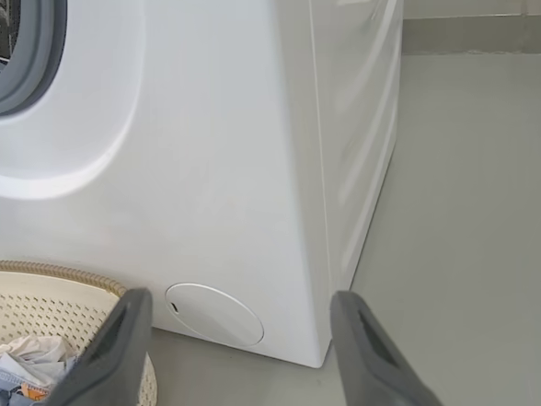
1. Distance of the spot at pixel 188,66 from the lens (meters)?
0.26 meters
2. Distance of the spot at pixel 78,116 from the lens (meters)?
0.34 meters
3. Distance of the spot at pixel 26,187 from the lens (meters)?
0.41 meters
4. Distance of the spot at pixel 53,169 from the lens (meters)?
0.39 meters
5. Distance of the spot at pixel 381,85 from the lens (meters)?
0.51 meters
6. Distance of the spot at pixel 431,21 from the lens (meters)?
0.88 meters
